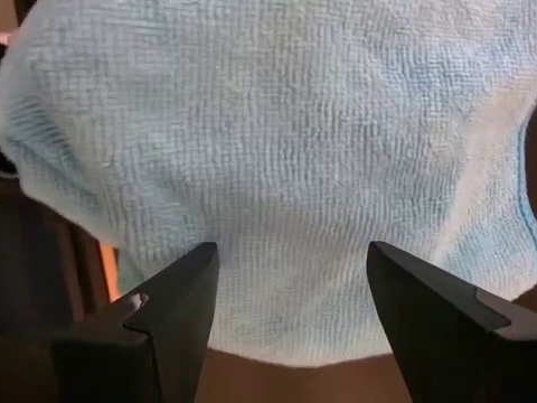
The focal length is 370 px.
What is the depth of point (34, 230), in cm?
16.9
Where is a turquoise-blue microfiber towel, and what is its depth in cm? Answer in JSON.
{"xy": [288, 129], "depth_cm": 9.6}
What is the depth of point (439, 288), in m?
0.074
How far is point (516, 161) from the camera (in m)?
0.130
